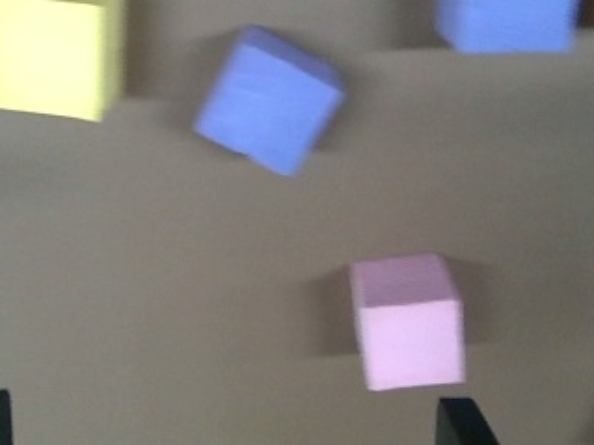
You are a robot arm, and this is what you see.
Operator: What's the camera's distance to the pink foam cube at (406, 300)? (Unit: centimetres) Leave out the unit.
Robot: 45.4
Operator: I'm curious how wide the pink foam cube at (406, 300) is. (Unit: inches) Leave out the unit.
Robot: 2.7
